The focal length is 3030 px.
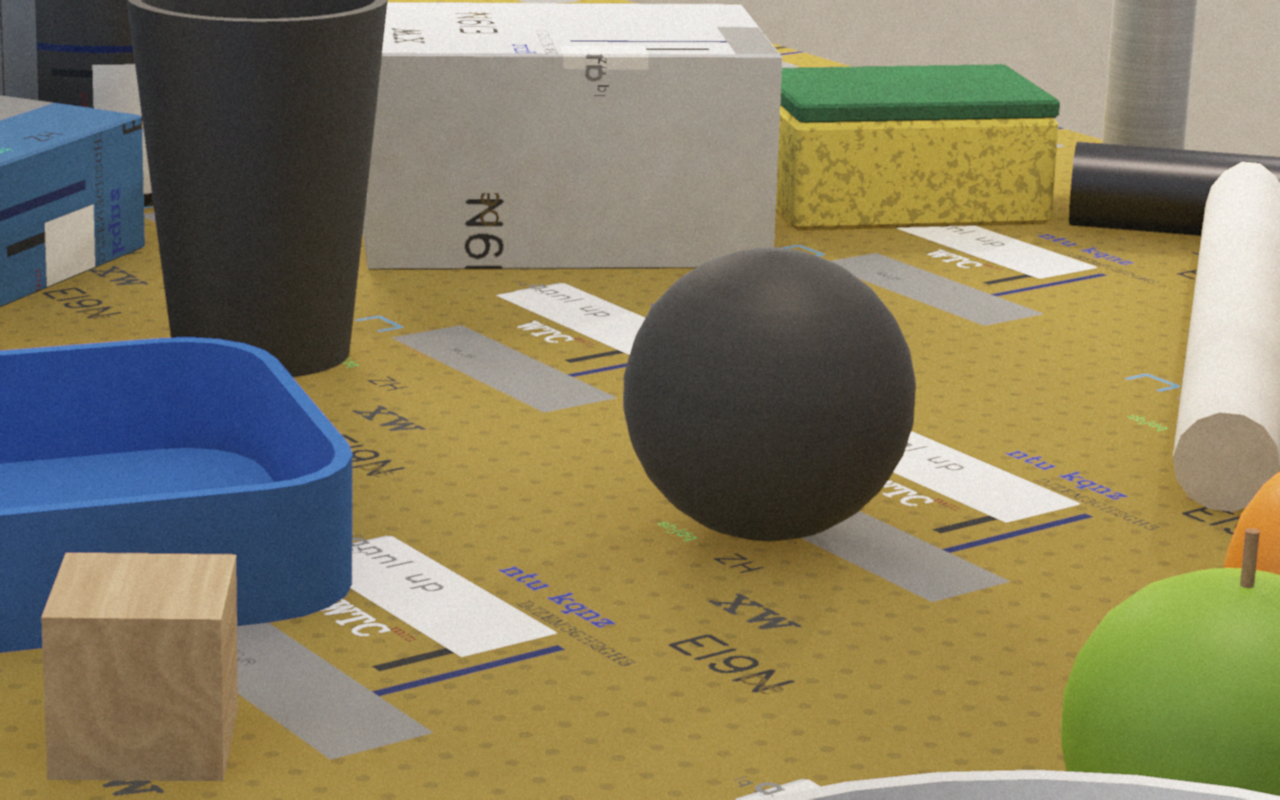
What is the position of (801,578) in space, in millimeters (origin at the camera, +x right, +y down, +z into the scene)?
(36, 40, 674)

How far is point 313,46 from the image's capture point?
766 mm

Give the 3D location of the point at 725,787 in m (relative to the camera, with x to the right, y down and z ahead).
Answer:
(0.016, 0.073, 0.572)

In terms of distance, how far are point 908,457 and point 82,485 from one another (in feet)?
0.66

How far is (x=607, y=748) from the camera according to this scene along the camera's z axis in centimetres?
58.7

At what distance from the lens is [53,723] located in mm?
563

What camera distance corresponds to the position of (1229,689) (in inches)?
19.99

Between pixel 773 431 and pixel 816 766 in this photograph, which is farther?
pixel 773 431

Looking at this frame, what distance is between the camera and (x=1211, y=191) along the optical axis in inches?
37.17

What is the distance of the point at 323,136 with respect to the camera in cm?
77.8

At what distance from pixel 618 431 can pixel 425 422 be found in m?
0.05

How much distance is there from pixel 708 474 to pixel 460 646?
0.07m

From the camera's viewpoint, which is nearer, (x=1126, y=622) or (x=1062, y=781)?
(x=1062, y=781)

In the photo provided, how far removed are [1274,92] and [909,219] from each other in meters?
2.88

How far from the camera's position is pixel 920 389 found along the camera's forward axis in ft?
2.65

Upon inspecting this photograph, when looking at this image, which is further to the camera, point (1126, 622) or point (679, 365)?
point (679, 365)

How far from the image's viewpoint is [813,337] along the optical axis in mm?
661
